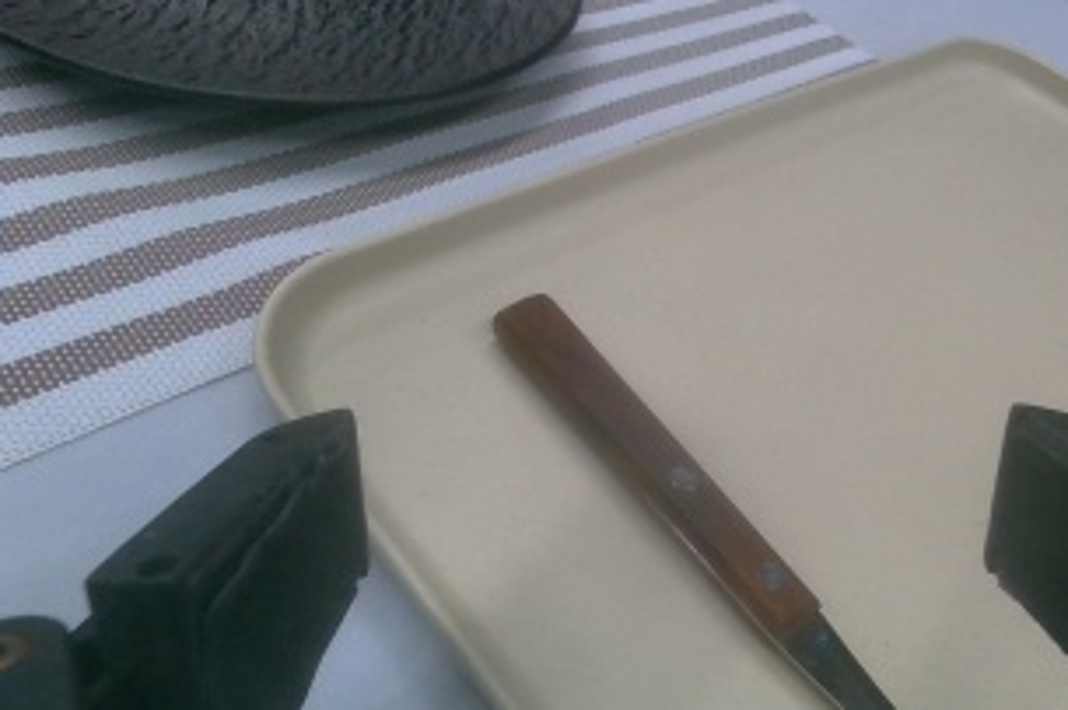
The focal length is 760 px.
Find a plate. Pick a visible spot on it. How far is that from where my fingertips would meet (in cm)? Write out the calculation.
Where the fingertips would meet: at (667, 449), depth ≈ 11.4 cm
Plate: at (264, 22), depth ≈ 25.1 cm
Forward = object depth − fingertip depth = 25.1 − 11.4 = 13.7 cm
Right of the fingertips ≈ -12.2 cm
Down from the fingertips ≈ -13.3 cm
Straight-line distance = √(forward² + right² + down²) = √(13.7² + (-12.2)² + (-13.3)²) = 22.7 cm
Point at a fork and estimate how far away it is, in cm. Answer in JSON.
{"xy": [667, 480], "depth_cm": 16.5}
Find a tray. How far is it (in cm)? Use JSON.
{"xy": [912, 295], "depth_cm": 24.1}
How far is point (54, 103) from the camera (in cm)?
21.6
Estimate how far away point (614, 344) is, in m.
0.199
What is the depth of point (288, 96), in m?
0.204
